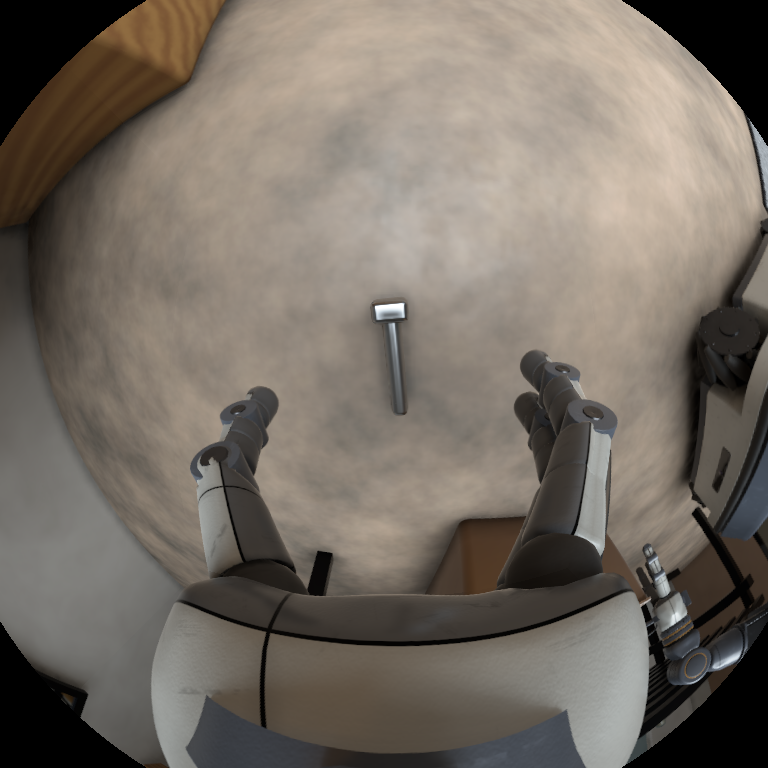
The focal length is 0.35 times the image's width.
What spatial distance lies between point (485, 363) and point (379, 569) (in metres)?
0.459

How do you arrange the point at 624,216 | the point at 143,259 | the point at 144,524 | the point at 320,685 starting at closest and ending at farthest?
the point at 320,685
the point at 624,216
the point at 143,259
the point at 144,524

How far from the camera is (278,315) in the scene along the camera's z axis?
260mm

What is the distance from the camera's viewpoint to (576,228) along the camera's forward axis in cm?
19.5

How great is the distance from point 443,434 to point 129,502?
0.931 metres

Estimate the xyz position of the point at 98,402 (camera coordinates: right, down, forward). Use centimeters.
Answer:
(-61.1, 4.0, 35.0)

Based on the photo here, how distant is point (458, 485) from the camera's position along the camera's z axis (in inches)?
13.49

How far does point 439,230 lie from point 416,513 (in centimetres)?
36.7

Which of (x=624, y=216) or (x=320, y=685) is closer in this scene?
(x=320, y=685)

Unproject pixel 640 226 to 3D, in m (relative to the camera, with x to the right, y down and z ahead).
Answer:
(0.298, -0.183, 0.175)

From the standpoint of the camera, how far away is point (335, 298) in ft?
0.819

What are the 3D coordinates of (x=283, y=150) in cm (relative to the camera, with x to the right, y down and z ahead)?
(-9.8, -22.9, 18.4)

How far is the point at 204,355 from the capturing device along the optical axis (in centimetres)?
28.5

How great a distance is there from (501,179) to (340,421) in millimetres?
308

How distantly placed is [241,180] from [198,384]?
0.256 m

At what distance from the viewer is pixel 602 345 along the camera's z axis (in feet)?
0.801

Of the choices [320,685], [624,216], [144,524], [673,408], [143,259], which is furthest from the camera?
[144,524]

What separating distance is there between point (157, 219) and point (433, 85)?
34.6 cm

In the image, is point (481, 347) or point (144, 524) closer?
point (481, 347)

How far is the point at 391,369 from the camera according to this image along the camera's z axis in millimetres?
259

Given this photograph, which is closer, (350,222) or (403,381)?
(350,222)

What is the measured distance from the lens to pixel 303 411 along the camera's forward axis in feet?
1.008

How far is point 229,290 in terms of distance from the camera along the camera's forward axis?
250mm
